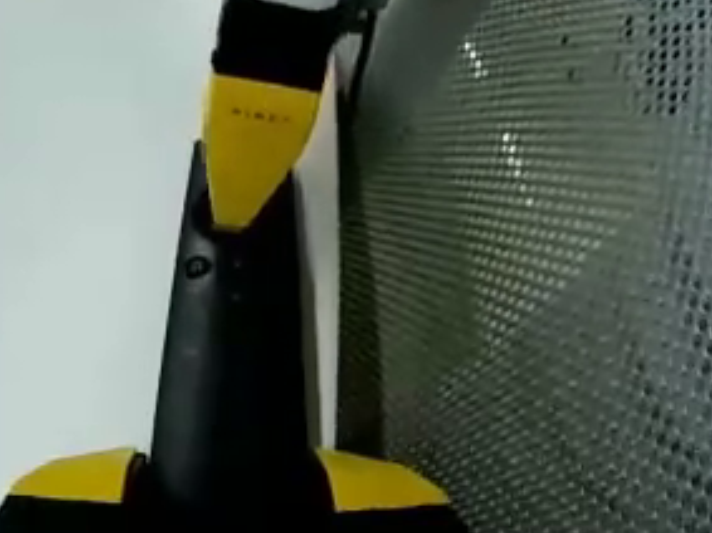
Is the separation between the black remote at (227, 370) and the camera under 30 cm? yes
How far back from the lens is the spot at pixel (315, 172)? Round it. The spot at pixel (315, 172) sits about 21 cm away.
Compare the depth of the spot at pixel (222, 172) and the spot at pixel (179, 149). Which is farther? The spot at pixel (179, 149) lies farther out.
